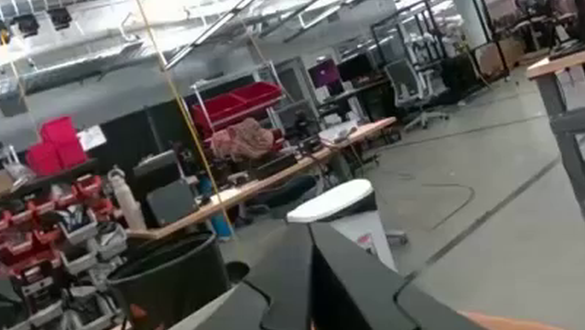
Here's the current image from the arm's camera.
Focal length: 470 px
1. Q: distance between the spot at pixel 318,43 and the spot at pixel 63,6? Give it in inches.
approx 103.7 in
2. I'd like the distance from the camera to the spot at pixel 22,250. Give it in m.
It's about 2.059 m away.
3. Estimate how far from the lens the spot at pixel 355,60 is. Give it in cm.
531.9 cm or so.
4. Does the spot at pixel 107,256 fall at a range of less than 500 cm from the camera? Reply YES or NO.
YES
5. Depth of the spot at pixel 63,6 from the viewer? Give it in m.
4.011 m.
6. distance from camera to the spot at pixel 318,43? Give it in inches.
Close to 207.0 in.
